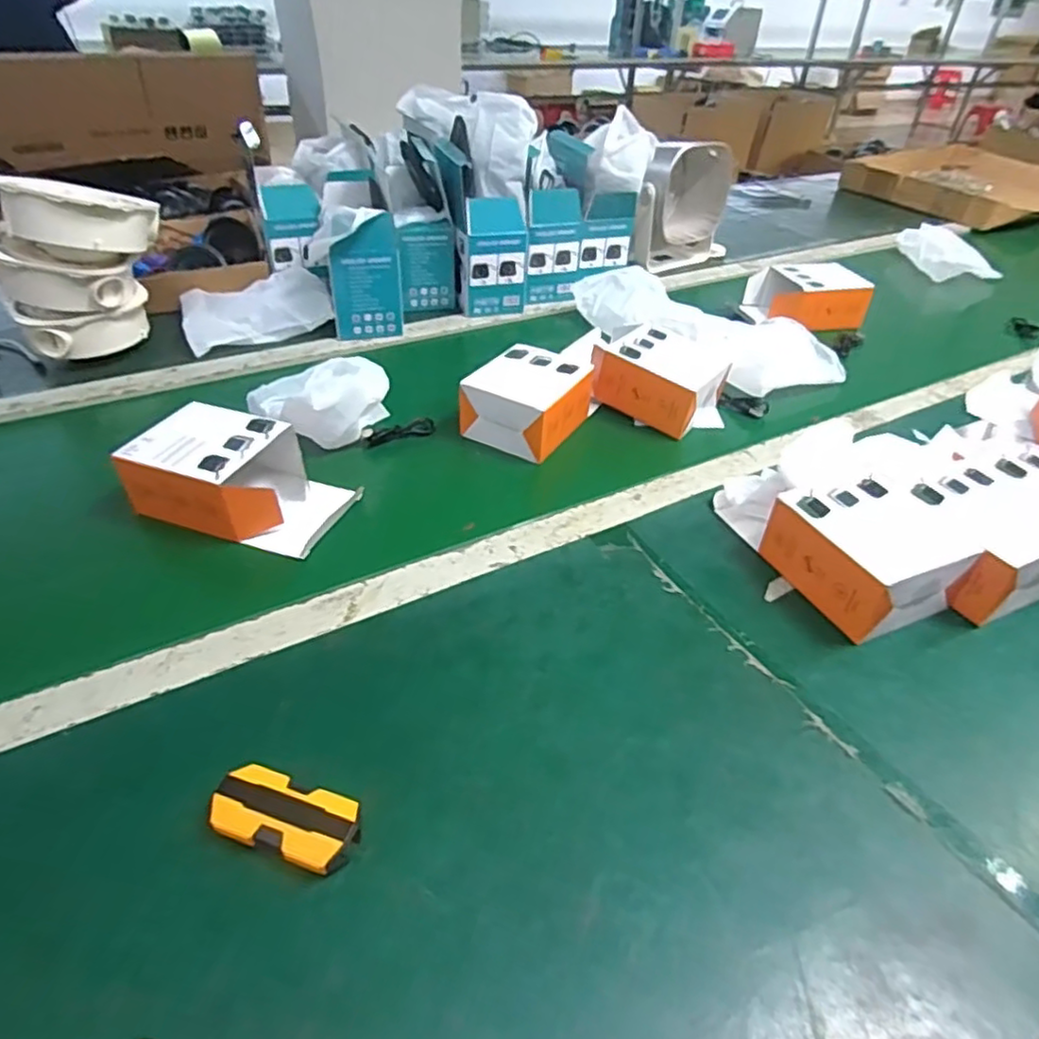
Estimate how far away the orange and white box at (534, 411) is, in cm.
69.1
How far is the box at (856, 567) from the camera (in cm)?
51.7
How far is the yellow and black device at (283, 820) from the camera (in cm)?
35.8
